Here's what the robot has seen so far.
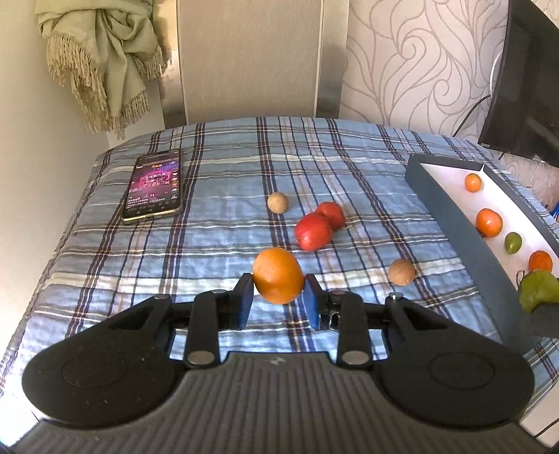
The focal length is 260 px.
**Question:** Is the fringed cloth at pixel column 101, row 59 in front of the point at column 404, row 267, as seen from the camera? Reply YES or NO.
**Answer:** NO.

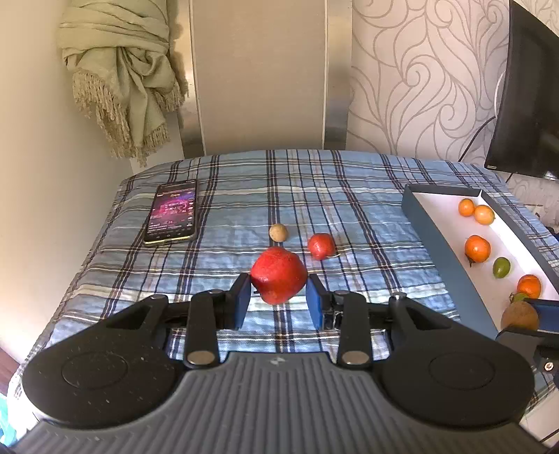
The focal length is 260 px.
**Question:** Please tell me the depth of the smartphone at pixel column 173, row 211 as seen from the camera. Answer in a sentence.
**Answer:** Relative to the camera, the smartphone at pixel column 173, row 211 sits at a depth of 14.8 inches.

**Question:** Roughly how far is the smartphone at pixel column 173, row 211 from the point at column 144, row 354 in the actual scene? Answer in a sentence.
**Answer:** The estimated distance from the point at column 144, row 354 to the smartphone at pixel column 173, row 211 is 13.6 inches.

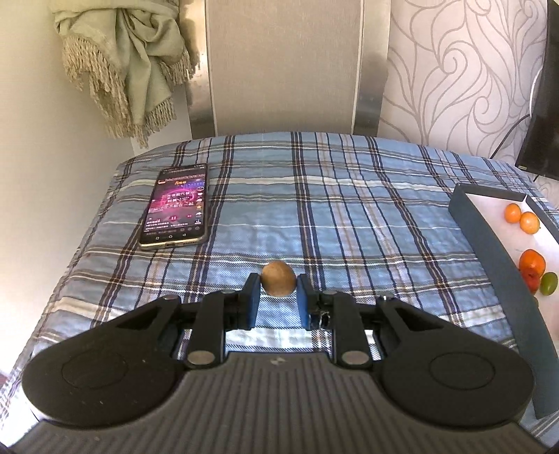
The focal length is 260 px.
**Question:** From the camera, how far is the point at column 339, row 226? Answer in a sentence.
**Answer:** The point at column 339, row 226 is at a depth of 11.0 inches.

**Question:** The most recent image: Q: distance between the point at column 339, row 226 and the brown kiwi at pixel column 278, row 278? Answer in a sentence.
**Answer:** Between the point at column 339, row 226 and the brown kiwi at pixel column 278, row 278, the distance is 6.0 inches.

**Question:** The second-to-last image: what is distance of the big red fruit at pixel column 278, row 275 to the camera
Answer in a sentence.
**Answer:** Measured from the camera, the big red fruit at pixel column 278, row 275 is 5.6 inches away.

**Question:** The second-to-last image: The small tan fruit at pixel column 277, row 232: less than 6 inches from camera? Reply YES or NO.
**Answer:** NO.

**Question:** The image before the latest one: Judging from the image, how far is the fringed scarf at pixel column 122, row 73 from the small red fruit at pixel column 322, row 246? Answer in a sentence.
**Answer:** The distance separating the fringed scarf at pixel column 122, row 73 and the small red fruit at pixel column 322, row 246 is roughly 18.1 inches.

